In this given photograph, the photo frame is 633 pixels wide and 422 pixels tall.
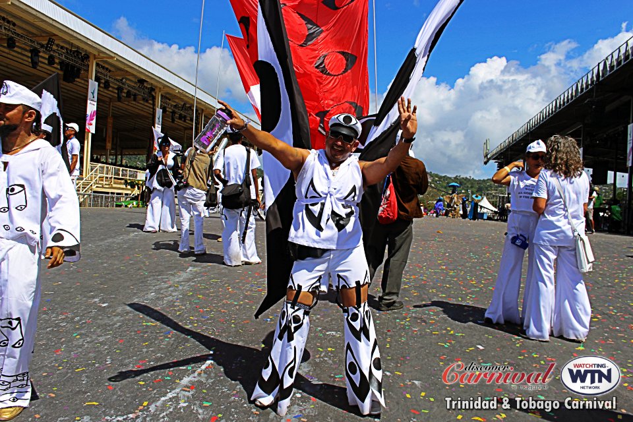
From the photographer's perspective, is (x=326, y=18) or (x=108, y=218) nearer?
(x=326, y=18)

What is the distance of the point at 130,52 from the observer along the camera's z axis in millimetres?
21391

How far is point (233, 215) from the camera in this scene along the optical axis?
7.09 meters

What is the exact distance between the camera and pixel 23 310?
8.57 feet

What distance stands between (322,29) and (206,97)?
26.7m

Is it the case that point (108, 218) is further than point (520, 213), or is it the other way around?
point (108, 218)

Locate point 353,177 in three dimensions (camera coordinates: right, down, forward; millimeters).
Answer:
(249, -227, 2842)

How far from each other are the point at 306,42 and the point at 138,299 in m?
3.67

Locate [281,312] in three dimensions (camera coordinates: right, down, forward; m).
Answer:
(-0.23, 0.68, 2.80)

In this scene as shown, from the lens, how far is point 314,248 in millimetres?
2740

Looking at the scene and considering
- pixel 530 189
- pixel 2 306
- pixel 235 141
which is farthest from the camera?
pixel 235 141

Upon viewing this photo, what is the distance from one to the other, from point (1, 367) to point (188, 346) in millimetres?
1401

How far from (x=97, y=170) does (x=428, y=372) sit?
76.1 feet

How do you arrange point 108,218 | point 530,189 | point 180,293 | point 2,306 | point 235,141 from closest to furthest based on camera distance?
point 2,306 → point 530,189 → point 180,293 → point 235,141 → point 108,218

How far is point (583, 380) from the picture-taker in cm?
331

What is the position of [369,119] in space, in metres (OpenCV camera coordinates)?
(0.45, -0.78, 3.58)

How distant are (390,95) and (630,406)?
279 cm

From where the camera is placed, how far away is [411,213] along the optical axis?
5.13 m

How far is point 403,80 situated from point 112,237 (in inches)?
334

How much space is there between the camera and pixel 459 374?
3338 millimetres

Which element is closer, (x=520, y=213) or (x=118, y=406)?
(x=118, y=406)

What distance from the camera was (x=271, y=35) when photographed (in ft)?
10.1

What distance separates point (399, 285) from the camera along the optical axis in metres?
5.11
